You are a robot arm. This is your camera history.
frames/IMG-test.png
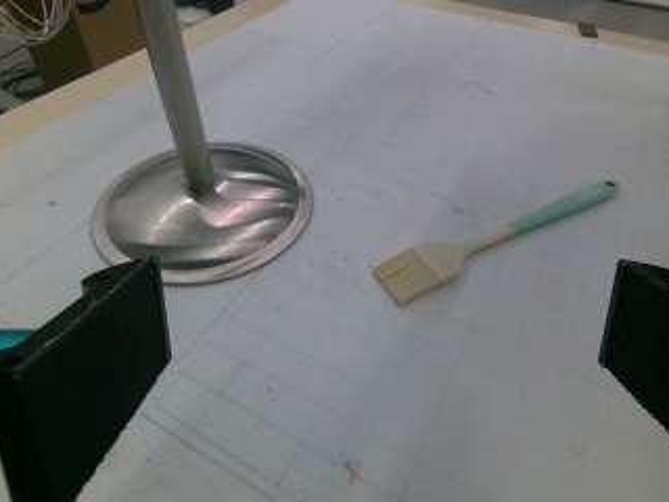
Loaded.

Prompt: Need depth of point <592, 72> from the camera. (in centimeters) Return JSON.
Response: {"result_cm": 47.3}

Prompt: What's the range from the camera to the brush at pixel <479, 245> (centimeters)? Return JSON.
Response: {"result_cm": 28.7}

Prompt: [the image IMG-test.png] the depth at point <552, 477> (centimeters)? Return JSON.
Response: {"result_cm": 19.5}

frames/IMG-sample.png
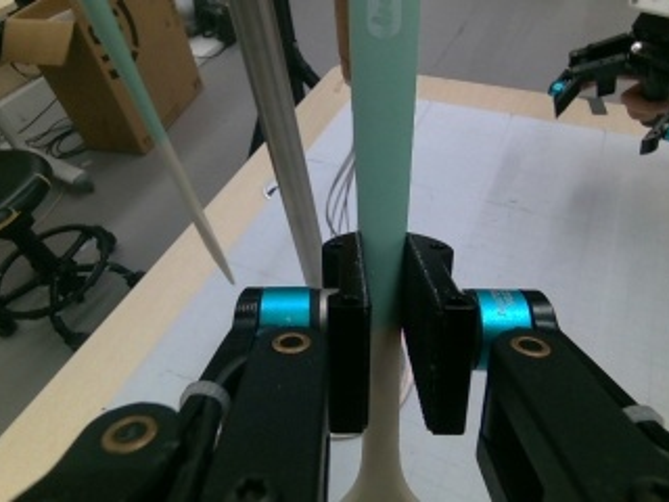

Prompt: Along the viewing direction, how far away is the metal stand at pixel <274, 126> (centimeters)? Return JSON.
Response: {"result_cm": 23.3}

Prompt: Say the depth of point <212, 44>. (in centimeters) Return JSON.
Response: {"result_cm": 223.7}

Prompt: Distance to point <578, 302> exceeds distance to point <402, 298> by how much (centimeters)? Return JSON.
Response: {"result_cm": 35.2}

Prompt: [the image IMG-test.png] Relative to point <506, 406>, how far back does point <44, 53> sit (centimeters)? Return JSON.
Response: {"result_cm": 136.0}

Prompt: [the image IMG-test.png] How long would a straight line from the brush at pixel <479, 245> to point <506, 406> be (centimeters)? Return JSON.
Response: {"result_cm": 10.6}

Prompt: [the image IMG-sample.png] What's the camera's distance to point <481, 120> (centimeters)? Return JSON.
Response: {"result_cm": 66.9}

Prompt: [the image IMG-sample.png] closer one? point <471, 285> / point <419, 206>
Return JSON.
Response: {"result": "point <471, 285>"}

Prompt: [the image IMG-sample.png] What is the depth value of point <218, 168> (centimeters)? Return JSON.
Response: {"result_cm": 167.4}

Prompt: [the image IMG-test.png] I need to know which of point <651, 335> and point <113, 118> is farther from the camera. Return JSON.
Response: {"result": "point <113, 118>"}

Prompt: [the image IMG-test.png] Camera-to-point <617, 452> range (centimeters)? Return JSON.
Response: {"result_cm": 20.2}

